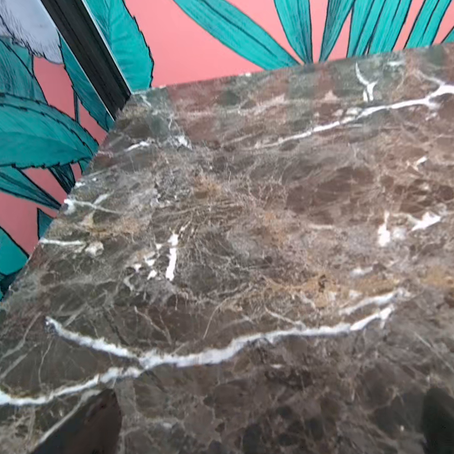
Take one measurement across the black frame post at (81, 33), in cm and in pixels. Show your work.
True span ~ 3.9 cm
Endpoints: (66, 43), (96, 25)
Span in pixels = sqrt((96 - 66)**2 + (43 - 25)**2) = 35 px
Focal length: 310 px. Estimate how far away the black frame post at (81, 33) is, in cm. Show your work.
Depth = focal length * true span / span in pixels = 310 * 3.9 / 35 = 34.5 cm
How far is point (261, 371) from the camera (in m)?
0.161
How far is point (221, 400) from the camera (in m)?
0.156
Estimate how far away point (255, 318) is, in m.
0.179
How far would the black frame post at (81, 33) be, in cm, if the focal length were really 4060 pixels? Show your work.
Depth = focal length * true span / span in pixels = 4060 * 3.9 / 35 = 452.4 cm
